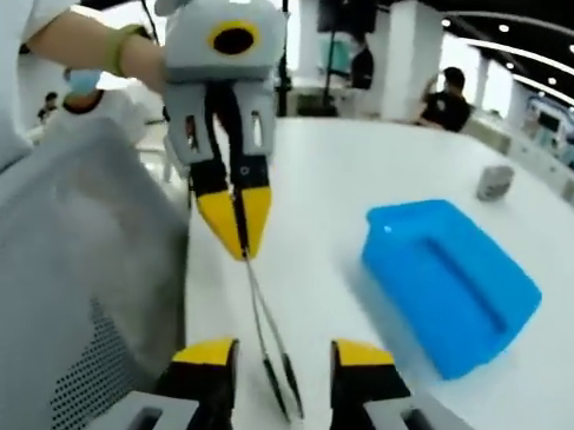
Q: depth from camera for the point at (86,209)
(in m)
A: 0.15 m.
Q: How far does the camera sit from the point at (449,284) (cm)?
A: 21 cm.
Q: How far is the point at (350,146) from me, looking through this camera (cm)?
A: 54 cm.
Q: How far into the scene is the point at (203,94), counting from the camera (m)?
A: 0.15 m.
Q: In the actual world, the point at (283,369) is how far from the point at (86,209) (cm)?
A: 19 cm.
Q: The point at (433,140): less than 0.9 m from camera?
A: Yes.
